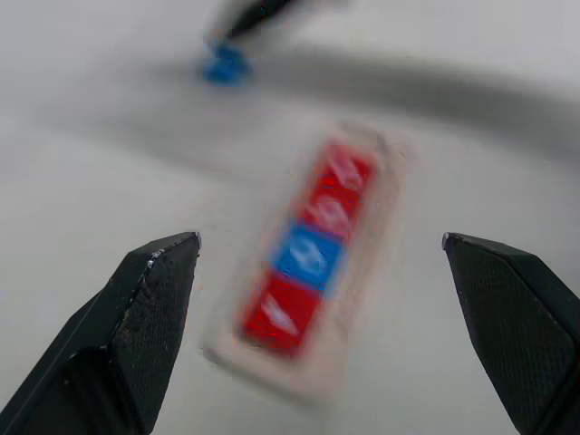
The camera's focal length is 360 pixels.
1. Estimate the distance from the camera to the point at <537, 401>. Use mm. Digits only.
64
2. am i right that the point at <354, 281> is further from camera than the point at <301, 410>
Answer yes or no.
Yes
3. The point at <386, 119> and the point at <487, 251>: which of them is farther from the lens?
point at <386, 119>
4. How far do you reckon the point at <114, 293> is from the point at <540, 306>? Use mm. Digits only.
77
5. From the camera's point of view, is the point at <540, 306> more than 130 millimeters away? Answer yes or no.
No
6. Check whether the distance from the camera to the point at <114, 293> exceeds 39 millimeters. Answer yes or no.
Yes
